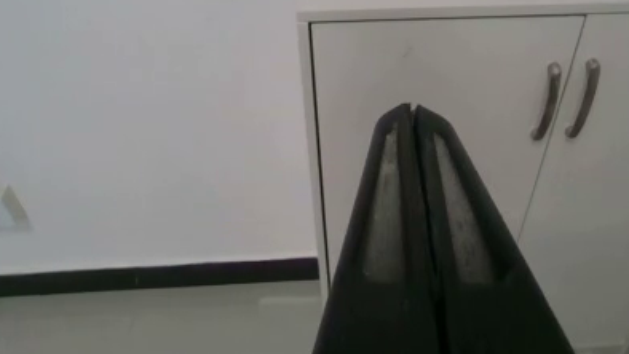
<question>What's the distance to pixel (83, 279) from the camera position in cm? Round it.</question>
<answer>Around 121 centimeters.</answer>
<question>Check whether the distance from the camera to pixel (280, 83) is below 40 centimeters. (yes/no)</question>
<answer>No.</answer>
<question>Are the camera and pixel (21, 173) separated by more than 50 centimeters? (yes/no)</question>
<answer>Yes.</answer>
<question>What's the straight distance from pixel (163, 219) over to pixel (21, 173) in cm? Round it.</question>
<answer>Around 26 centimeters.</answer>
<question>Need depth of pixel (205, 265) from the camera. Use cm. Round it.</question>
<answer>Around 119 centimeters.</answer>
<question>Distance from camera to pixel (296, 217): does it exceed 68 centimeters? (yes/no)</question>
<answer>Yes.</answer>
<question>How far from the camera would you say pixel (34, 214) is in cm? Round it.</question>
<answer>Around 108 centimeters.</answer>
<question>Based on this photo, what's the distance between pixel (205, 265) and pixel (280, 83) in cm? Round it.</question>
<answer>Around 51 centimeters.</answer>
